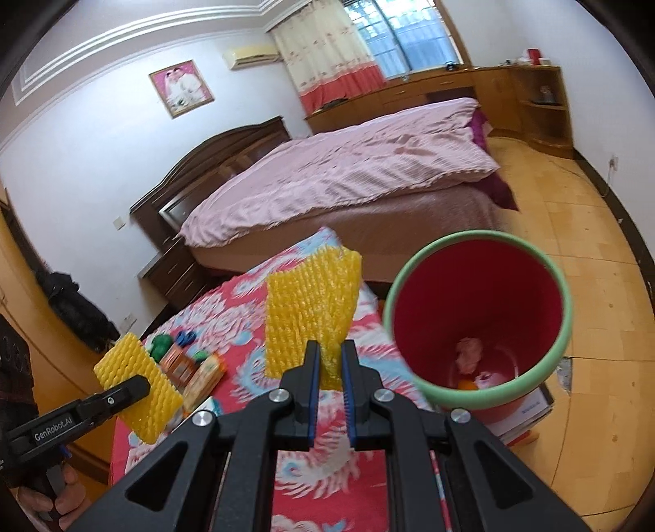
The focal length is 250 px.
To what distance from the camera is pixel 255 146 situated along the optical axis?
236.1 centimetres

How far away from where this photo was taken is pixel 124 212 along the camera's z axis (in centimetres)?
150.5

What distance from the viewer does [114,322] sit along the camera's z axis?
4.897ft

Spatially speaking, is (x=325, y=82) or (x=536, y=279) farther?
(x=325, y=82)

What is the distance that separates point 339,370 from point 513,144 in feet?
8.86

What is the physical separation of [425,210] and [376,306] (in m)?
0.46

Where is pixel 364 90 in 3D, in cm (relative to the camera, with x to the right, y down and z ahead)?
(45.6, -243.9, 244.4)

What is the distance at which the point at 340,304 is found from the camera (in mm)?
123

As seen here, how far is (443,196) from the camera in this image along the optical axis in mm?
603

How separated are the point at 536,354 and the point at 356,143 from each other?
1.42m

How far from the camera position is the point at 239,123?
225.1cm

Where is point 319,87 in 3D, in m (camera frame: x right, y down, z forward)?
(-0.118, -2.649, 2.618)

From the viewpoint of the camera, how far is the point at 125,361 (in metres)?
0.15

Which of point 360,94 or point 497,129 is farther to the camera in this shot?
point 360,94

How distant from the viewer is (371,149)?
106.7 cm

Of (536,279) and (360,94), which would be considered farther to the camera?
(360,94)

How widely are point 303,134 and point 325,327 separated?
355.9 cm
